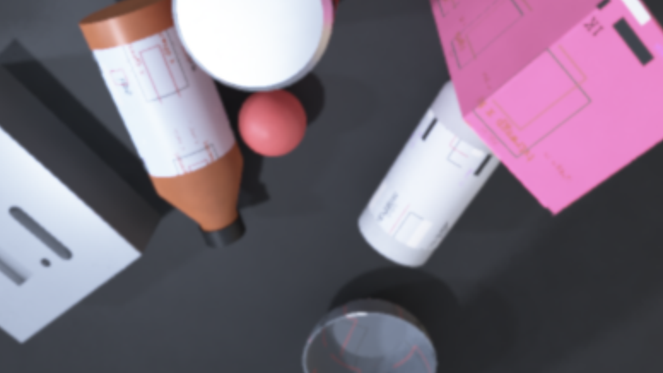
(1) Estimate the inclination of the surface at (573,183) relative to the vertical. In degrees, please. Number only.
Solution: 90
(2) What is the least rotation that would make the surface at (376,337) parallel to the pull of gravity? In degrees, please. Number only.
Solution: 90
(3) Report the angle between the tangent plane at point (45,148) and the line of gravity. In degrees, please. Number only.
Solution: 0
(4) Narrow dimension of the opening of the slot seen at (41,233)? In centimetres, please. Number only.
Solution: 1
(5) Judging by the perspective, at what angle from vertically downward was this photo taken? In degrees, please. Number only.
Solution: 29
